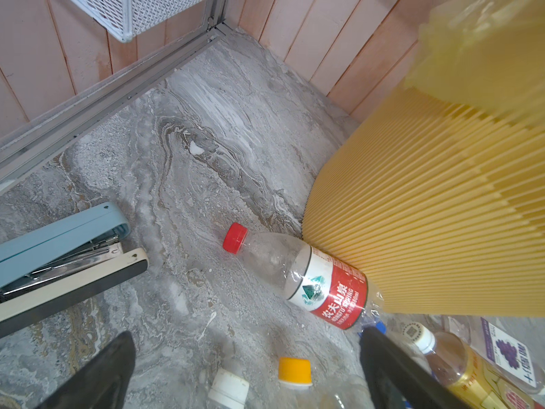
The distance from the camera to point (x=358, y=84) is 0.505 m.
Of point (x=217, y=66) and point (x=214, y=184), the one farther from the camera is point (x=217, y=66).
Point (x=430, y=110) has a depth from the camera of 0.181 m.
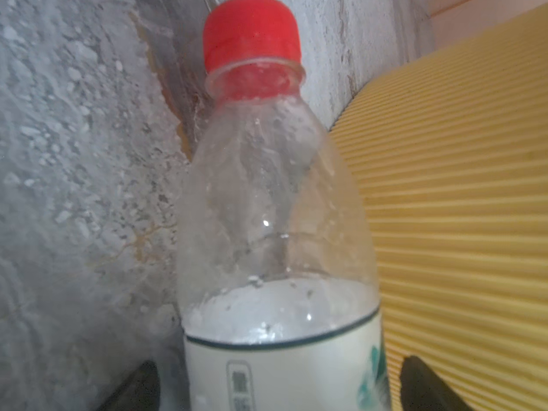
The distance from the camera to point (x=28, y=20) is 0.079 m.
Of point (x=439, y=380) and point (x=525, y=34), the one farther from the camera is point (x=525, y=34).
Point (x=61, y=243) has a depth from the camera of 0.082 m.
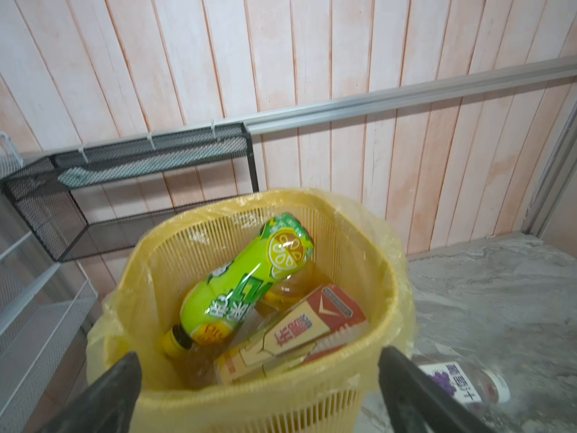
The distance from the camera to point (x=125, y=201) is 0.453 m.
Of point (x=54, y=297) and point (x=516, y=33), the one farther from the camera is point (x=516, y=33).
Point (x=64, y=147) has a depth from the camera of 0.383 m.
